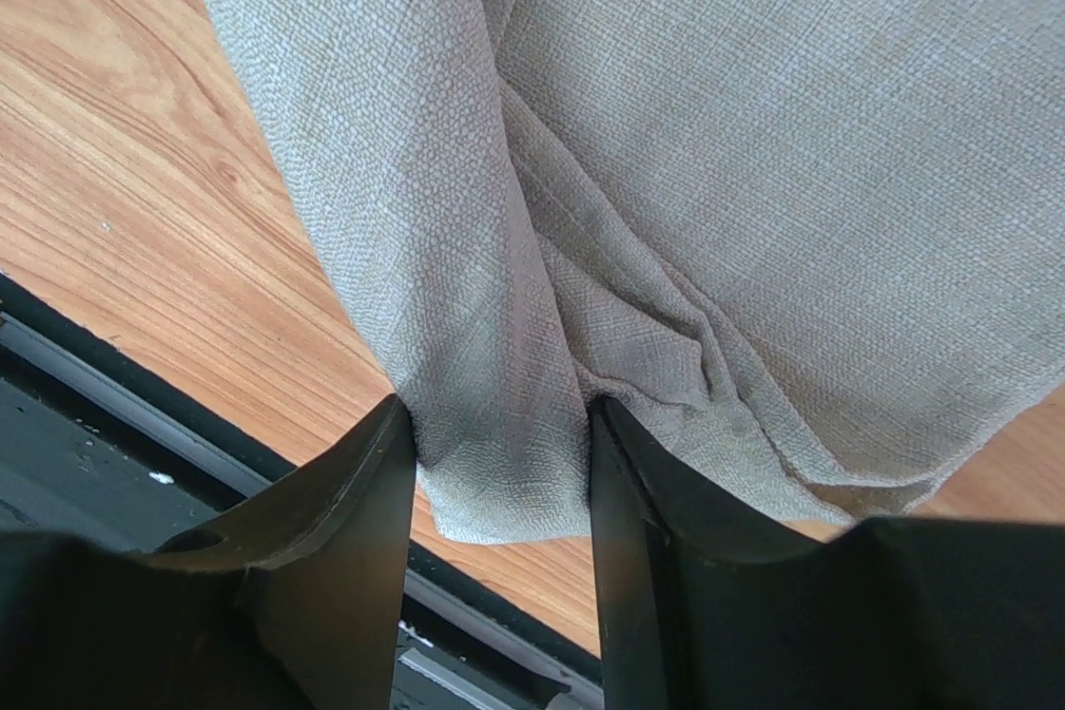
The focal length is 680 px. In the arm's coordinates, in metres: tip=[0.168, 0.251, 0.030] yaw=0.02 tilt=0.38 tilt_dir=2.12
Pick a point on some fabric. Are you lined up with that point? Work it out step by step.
Fabric: pixel (748, 191)
Spot straight below the gripper: (495, 408)
Error right in the image ~ 0.047 m
Error up in the image ~ 0.047 m
Image right, in the arm's axes = (cos(yaw), sin(yaw)) = (cos(0.02), sin(0.02)) = (1.000, 0.020)
Image up, in the arm's axes = (-sin(yaw), cos(yaw)) = (-0.020, 1.000)
Move = error right * image right + error up * image up = 0.047 * (1.000, 0.020) + 0.047 * (-0.020, 1.000) = (0.046, 0.048) m
Target = tip + move = (0.168, 0.251) + (0.046, 0.048) = (0.214, 0.299) m
Distance to move = sqrt(0.046**2 + 0.048**2) = 0.066 m
Lined up (within 0.02 m)? 0.066 >= 0.02, so no
